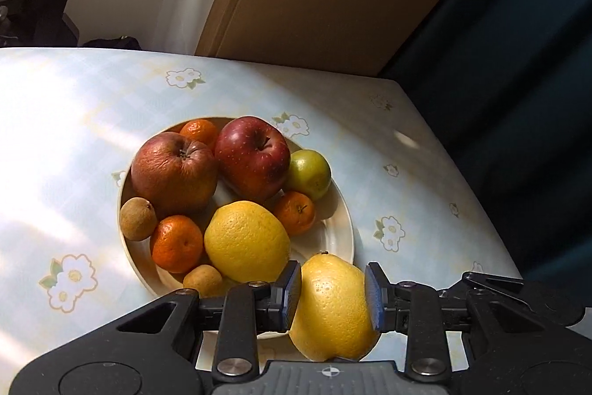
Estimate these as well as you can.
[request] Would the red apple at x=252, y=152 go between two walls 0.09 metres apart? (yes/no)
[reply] yes
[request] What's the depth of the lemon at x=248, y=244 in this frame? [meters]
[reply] 0.194 metres
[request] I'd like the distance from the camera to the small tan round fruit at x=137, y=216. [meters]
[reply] 0.170 metres
